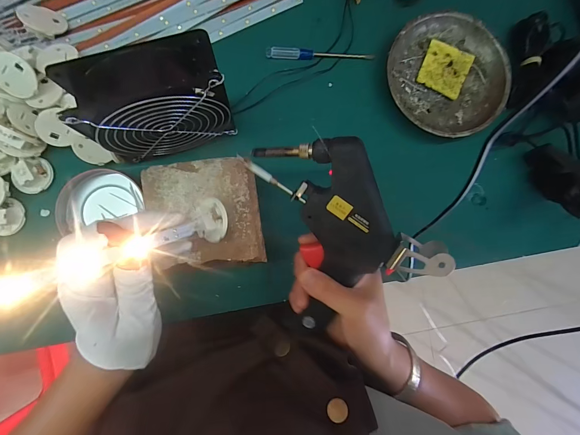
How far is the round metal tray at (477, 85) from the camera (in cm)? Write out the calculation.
Edge pixels: (448, 11), (448, 138)
Physical span across the view ≈ 14.9 cm
Span in the image = 138 − 11 = 127 px
Focal length ≈ 300 px
Depth = focal length × physical span ÷ span in the image = 300 × 14.9 ÷ 127 = 35.2 cm
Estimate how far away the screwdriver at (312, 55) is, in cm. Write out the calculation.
Edge pixels: (265, 52), (374, 57)
Physical span across the view ≈ 12.7 cm
Span in the image = √((374 − 265)² + (57 − 52)²) = 109 px
Depth = focal length × physical span ÷ span in the image = 300 × 12.7 ÷ 109 = 35.0 cm
